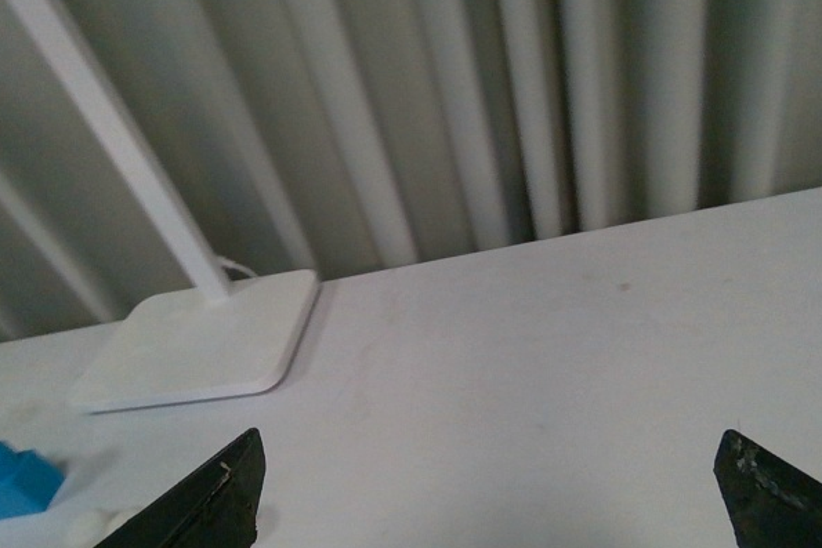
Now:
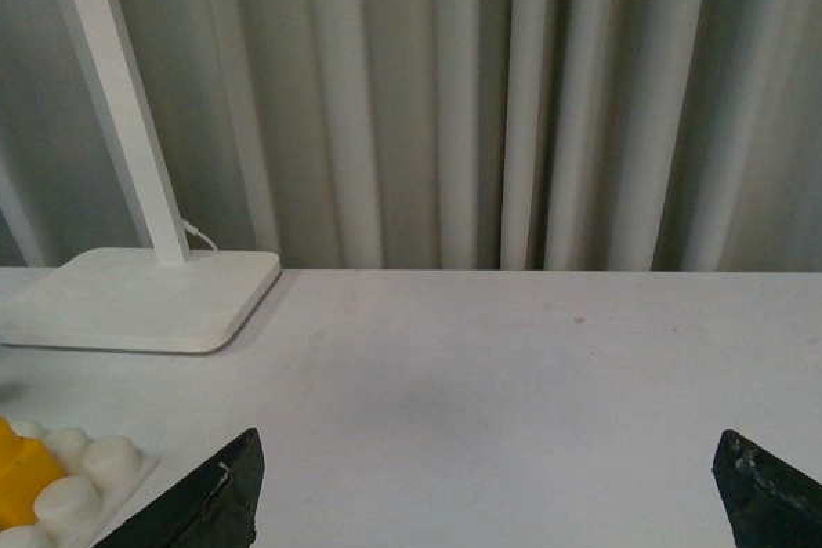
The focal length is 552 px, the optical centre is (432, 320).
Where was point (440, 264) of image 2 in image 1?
[473, 244]
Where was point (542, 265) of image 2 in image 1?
[578, 225]
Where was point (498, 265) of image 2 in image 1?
[532, 234]
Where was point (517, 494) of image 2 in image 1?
[581, 500]
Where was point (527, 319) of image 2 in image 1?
[569, 294]
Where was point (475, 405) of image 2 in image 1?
[528, 404]
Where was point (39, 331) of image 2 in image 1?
[117, 397]
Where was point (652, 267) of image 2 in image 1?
[697, 204]
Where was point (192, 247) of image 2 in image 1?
[234, 279]
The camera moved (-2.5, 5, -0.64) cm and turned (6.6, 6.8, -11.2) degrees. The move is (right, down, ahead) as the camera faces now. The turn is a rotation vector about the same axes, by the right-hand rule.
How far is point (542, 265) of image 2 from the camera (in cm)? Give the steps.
In image 1: (578, 225)
Lens distortion: small
With the camera's turn undone = (578, 225) rotated by (-6.6, -6.8, 11.2) degrees = (518, 313)
Disparity in y = 313 - 265 = 48 px
Pixels from centre = 313 - 320 = -7 px
Depth = (focal length × move down - pixels from centre × move ahead) / disparity = (552 × 5 - (-7) × (-0.64)) / 48 = (2760 - 4.48) / 48 = 2755.52 / 48 = 57.4 cm
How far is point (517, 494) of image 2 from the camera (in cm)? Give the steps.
In image 1: (581, 500)
Lens distortion: small
With the camera's turn undone = (581, 500) rotated by (-6.6, -6.8, 11.2) degrees = (474, 589)
Disparity in y = 589 - 494 = 95 px
Pixels from centre = 589 - 320 = 269 px
Depth = (focal length × move down - pixels from centre × move ahead) / disparity = (552 × 5 - 269 × (-0.64)) / 95 = (2760 - (-172.16)) / 95 = 2932.16 / 95 = 30.9 cm
